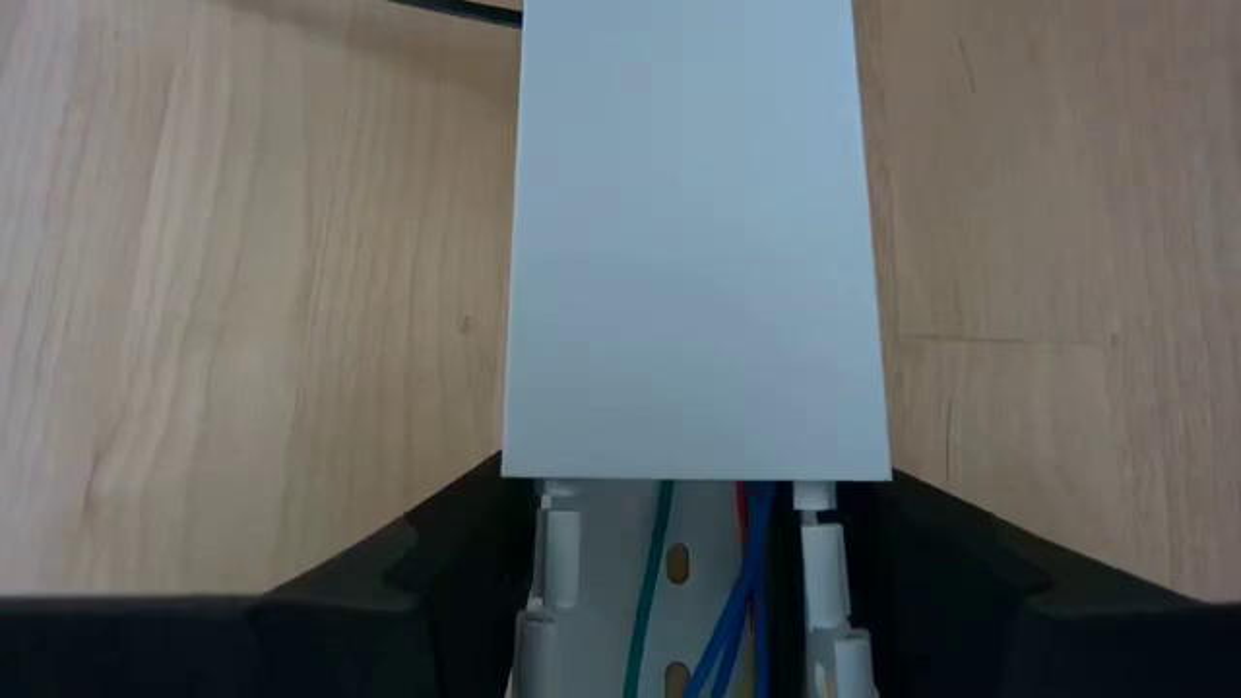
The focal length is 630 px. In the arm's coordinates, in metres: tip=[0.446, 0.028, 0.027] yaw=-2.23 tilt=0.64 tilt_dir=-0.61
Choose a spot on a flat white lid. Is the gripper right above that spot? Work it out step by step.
Flat white lid: pixel (677, 231)
Where the gripper would land: (683, 465)
Offset right in the picture: about -0.002 m
Offset up in the picture: about 0.027 m
Picture right, in the arm's axes = (cos(yaw), sin(yaw)) = (cos(-2.23), sin(-2.23)) = (-0.612, -0.790)
Picture up, in the arm's axes = (-sin(yaw), cos(yaw)) = (0.790, -0.612)
Move = offset right * picture right + offset up * picture up = -0.002 * (-0.612, -0.790) + 0.027 * (0.790, -0.612) = (0.023, -0.015) m
New position = tip + move = (0.446, 0.028) + (0.023, -0.015) = (0.469, 0.013) m
Distance to move = sqrt(0.023^2 + (-0.015)^2) = 0.027 m
Lined up (within 0.02 m)? 0.027 >= 0.02, so no
